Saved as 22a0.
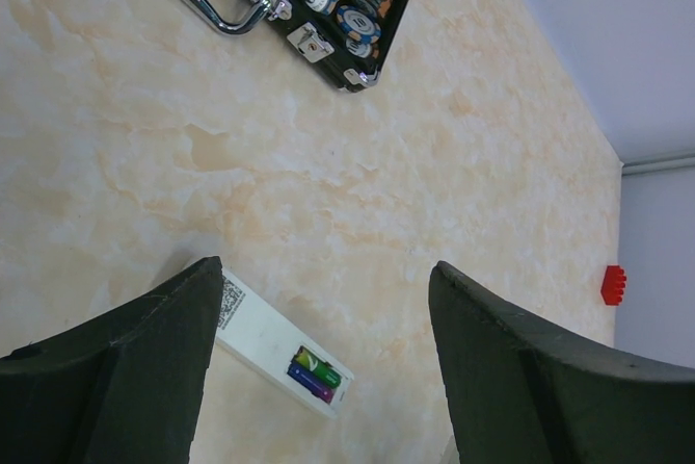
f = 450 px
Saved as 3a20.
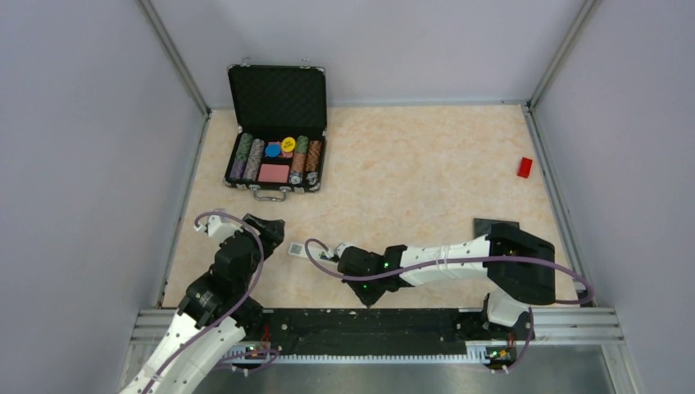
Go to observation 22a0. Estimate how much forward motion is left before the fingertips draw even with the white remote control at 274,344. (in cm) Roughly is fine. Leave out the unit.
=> 4
